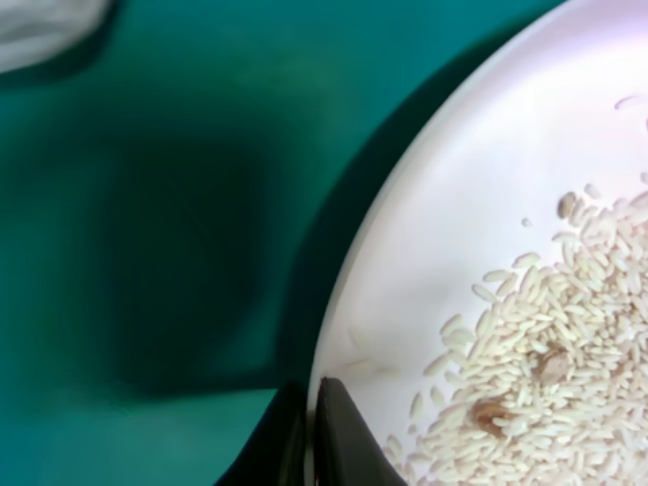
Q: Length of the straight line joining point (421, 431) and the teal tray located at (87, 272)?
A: About 87 mm
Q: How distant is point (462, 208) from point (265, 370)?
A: About 62 mm
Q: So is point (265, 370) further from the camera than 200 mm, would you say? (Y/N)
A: N
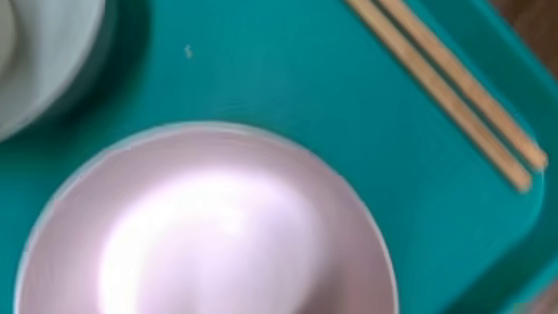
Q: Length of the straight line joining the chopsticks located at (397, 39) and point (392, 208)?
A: About 68 mm
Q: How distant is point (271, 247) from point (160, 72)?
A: About 83 mm
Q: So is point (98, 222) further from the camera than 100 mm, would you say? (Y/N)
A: Y
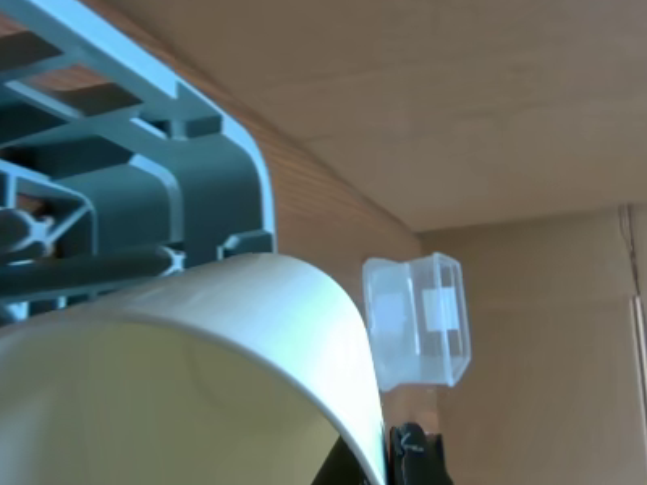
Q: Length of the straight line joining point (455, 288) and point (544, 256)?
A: About 302 mm
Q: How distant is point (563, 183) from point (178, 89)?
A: About 771 mm
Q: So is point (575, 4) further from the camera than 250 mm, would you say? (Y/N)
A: Y
